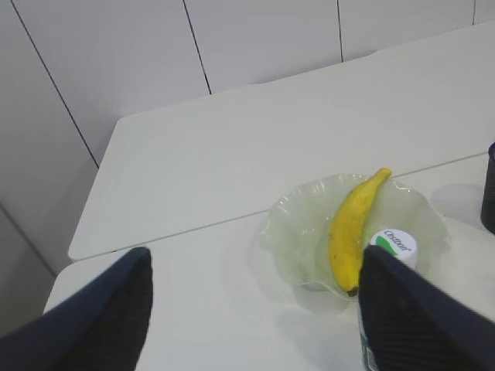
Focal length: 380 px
- gripper has to go right for the banana near 348,223?
- Yep.
- the depth at the banana near 348,223?
- 19.0 in.
